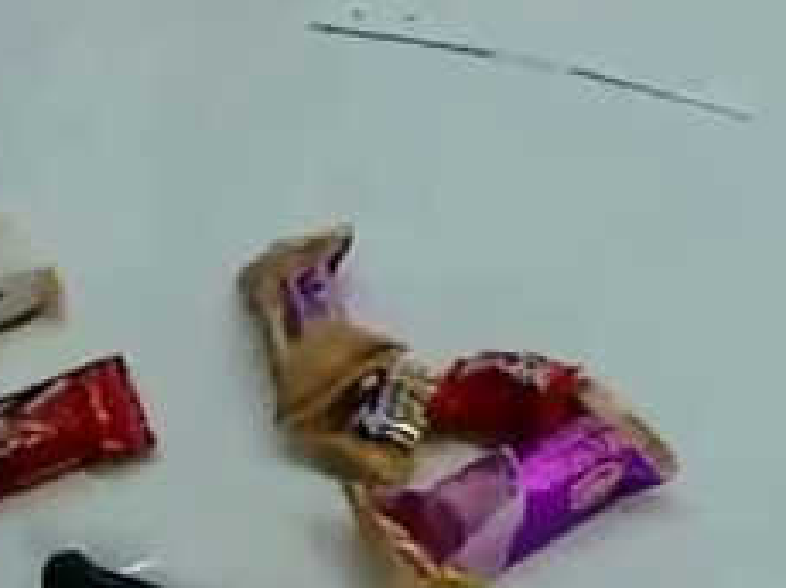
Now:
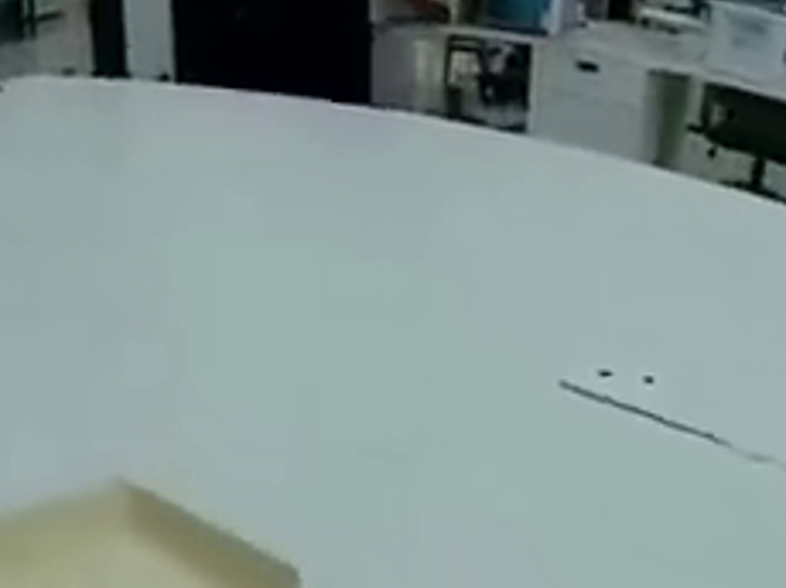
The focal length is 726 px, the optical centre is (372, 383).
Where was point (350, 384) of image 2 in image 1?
[103, 54]
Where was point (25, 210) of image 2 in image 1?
out of view
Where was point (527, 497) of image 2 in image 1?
[264, 96]
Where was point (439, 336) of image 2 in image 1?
[202, 15]
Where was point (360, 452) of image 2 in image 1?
[99, 92]
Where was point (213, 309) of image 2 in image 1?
out of view
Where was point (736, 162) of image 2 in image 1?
out of view
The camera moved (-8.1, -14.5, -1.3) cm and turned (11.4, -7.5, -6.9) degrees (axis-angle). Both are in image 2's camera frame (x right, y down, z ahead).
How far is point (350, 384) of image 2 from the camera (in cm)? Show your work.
In image 1: (103, 54)
Lens distortion: too large to triangulate
Depth by eye ~ 48.7 cm
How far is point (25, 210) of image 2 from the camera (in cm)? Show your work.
In image 1: out of view, so can't triangulate
Depth by eye ~ 76.9 cm
